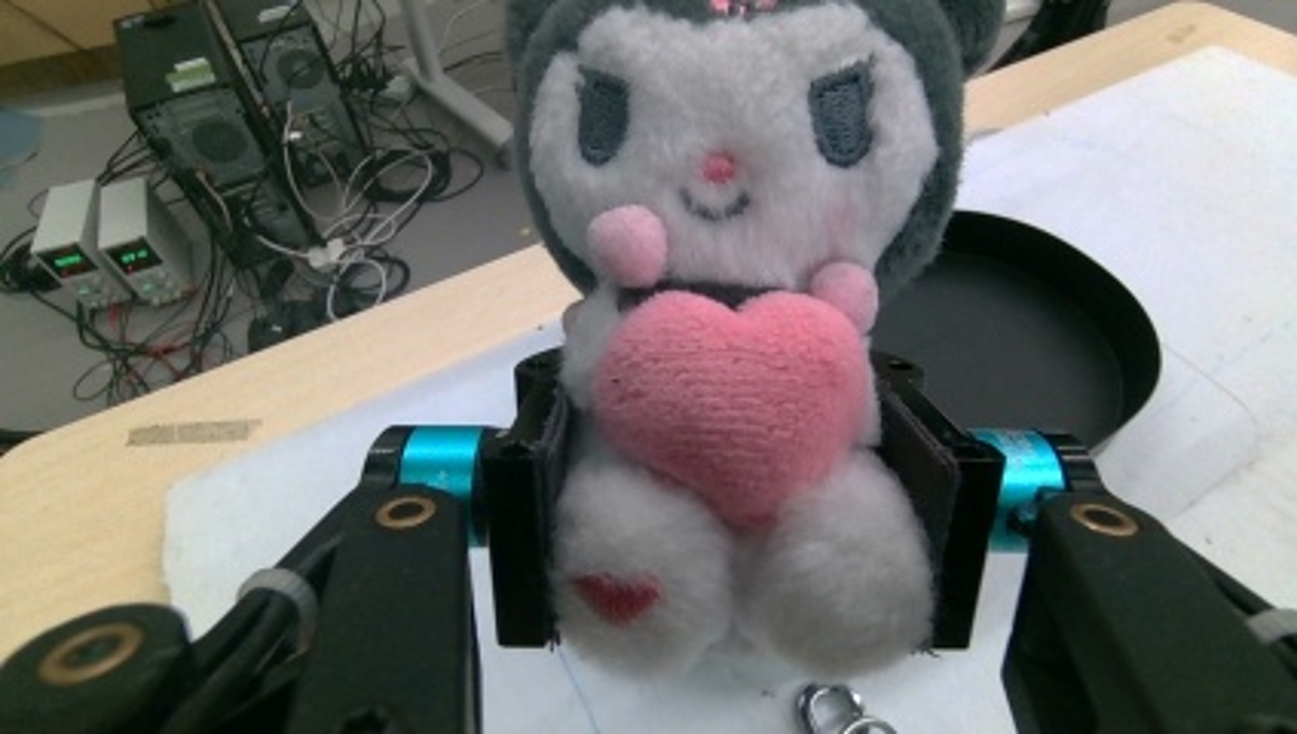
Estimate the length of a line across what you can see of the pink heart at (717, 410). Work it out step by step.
Physical span ≈ 2.5 cm
Edges: (670, 480), (796, 296)
Apparent span = √((796 − 670)² + (480 − 296)²) = 223 px
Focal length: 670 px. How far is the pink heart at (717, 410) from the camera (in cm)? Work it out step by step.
Distance from the camera = focal length × physical span ÷ apparent span = 670 × 2.5 ÷ 223 = 7.5 cm
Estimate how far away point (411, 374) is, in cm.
36.6
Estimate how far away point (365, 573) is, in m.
0.06
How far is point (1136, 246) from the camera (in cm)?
38.9
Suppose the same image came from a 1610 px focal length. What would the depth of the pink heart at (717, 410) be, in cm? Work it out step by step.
Distance from the camera = focal length × physical span ÷ apparent span = 1610 × 2.5 ÷ 223 = 18.0 cm
